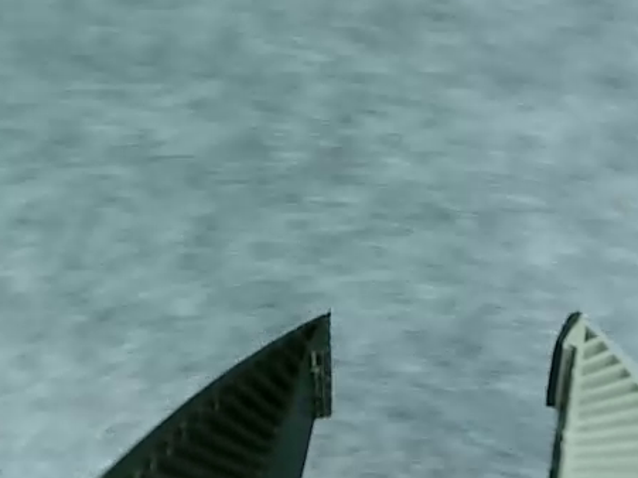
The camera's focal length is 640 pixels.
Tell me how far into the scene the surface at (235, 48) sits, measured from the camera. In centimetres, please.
It's 13.5 cm away.
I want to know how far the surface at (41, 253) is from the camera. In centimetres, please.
Roughly 15.9 cm from the viewpoint.
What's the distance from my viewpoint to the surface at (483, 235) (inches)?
The surface at (483, 235) sits about 5.5 in away.
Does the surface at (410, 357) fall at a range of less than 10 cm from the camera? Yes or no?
No
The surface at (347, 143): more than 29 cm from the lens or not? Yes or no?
No
